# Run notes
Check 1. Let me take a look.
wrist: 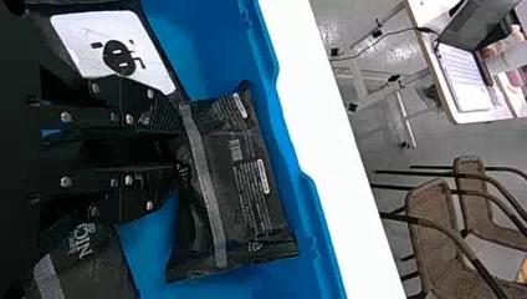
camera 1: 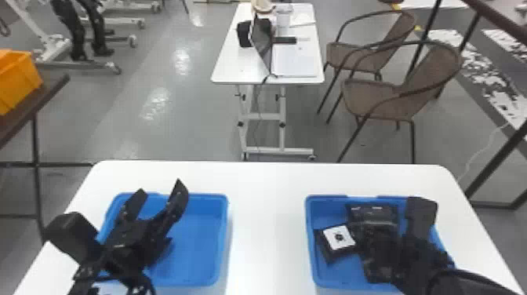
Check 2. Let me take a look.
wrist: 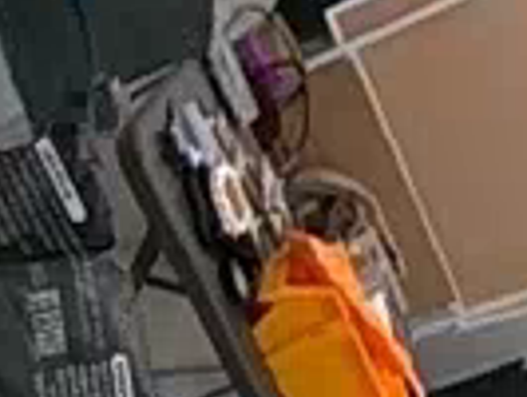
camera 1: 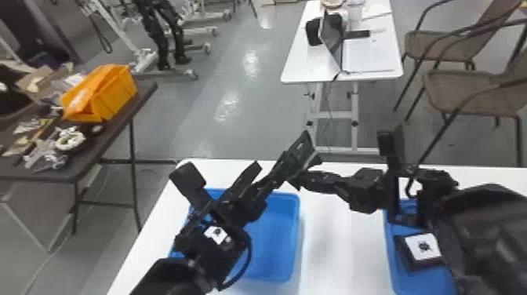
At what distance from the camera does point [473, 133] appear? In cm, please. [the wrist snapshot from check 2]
332.8
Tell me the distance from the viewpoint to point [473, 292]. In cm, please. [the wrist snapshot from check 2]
353.2
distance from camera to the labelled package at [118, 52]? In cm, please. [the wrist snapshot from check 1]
18.9
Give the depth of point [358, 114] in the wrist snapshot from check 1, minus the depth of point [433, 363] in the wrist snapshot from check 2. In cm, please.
-316.6
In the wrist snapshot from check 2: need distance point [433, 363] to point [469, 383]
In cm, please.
22.0
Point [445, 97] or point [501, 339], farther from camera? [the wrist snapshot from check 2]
point [501, 339]
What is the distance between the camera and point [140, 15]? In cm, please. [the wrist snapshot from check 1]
20.8
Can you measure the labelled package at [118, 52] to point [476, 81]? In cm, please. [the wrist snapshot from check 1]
122.2
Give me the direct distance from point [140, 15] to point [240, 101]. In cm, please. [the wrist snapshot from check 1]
10.5
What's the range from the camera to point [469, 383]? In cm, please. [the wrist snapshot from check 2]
492.7
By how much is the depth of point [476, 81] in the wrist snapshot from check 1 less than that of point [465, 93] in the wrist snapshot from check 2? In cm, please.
228.0
